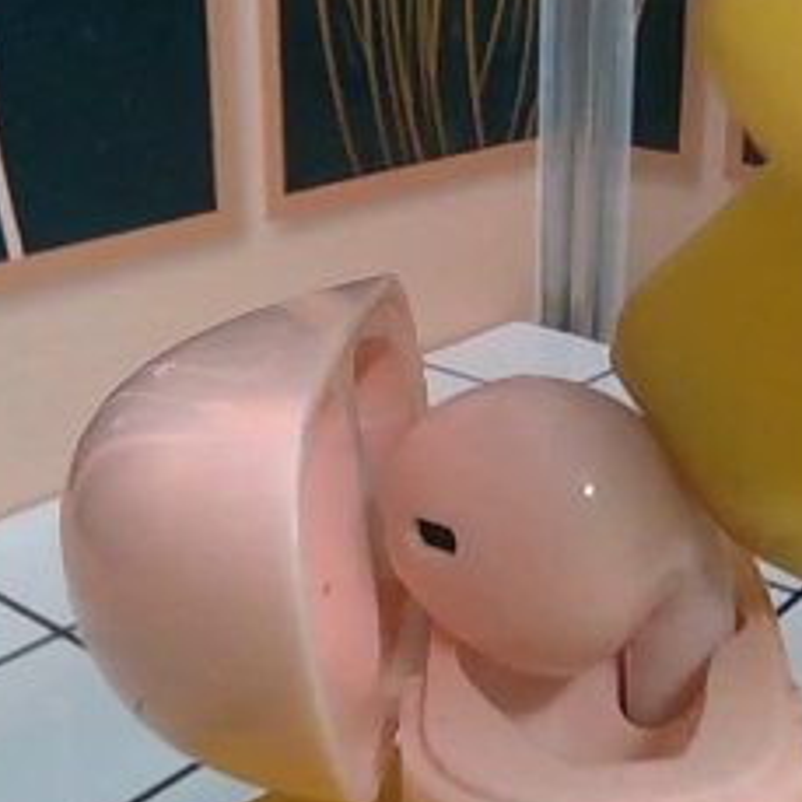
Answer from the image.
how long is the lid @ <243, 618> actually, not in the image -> 2.7 cm
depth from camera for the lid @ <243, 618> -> 7.0 cm
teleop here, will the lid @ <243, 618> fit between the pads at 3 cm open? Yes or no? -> yes
